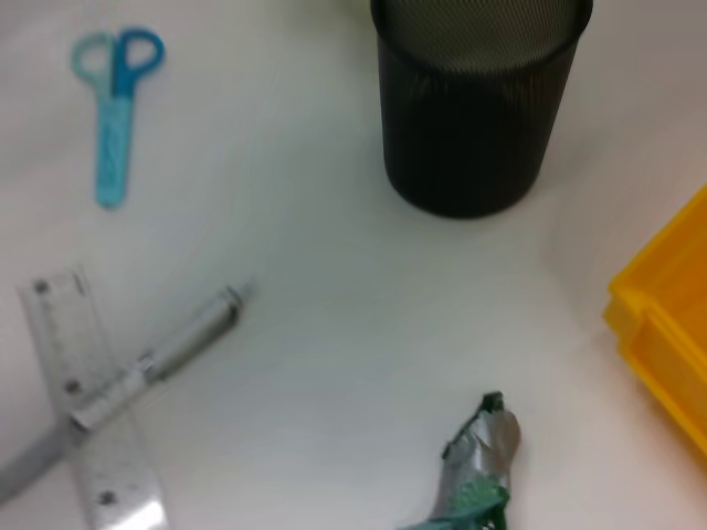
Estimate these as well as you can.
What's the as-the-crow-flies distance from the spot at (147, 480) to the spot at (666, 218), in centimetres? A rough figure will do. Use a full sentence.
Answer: The spot at (147, 480) and the spot at (666, 218) are 26cm apart.
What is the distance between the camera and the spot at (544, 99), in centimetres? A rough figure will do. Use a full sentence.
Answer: From the lens, the spot at (544, 99) is about 27cm away.
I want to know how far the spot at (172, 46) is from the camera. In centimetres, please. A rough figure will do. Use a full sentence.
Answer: Along the camera's viewing axis, the spot at (172, 46) is 40cm out.
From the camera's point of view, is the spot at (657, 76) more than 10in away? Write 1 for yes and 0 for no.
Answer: 1
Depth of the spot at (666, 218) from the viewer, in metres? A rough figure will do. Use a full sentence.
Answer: The spot at (666, 218) has a depth from the camera of 0.32m.
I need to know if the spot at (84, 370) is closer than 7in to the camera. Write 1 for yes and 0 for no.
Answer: 0
